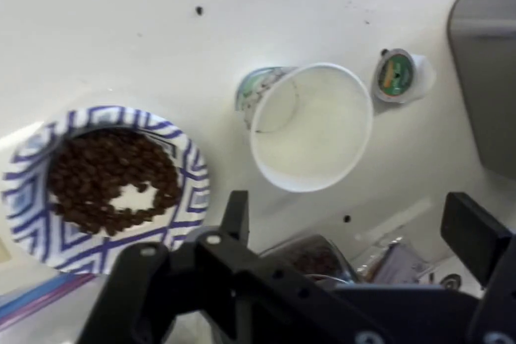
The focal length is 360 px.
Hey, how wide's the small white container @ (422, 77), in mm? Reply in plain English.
Width-wise, the small white container @ (422, 77) comes in at 54 mm.
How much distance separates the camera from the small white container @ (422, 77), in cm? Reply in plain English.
The small white container @ (422, 77) has a depth from the camera of 33.9 cm.
